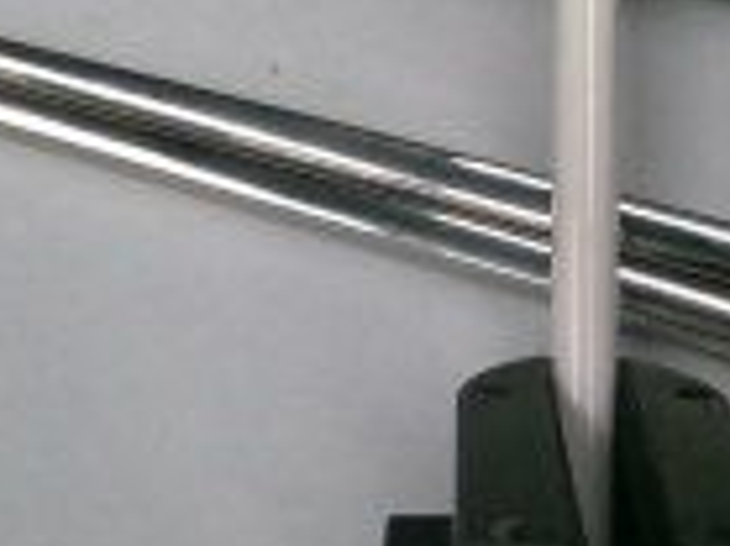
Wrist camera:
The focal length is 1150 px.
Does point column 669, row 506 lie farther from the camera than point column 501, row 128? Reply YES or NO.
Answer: NO
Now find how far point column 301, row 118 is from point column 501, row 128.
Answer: approximately 2.2 cm
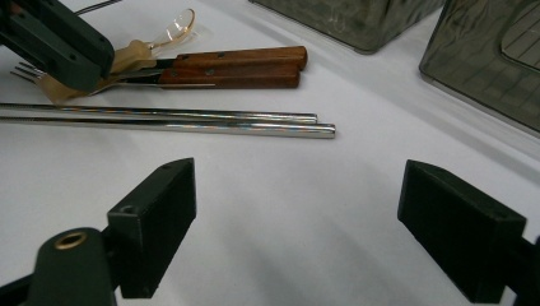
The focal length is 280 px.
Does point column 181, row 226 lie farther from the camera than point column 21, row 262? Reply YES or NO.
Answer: NO
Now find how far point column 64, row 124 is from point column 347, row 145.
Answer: approximately 18.7 cm
